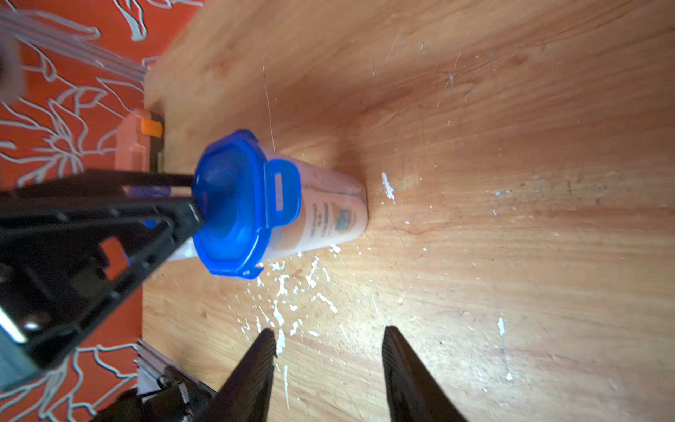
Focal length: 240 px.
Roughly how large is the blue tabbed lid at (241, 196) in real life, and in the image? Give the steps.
Actual size ≈ 7.9 cm
Opposite edges: (200, 259), (267, 159)
Size in pixels = √((267 - 200)² + (259 - 159)²) = 120 px
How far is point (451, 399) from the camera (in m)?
0.20
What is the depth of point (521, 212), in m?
0.18
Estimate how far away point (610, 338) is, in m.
0.15
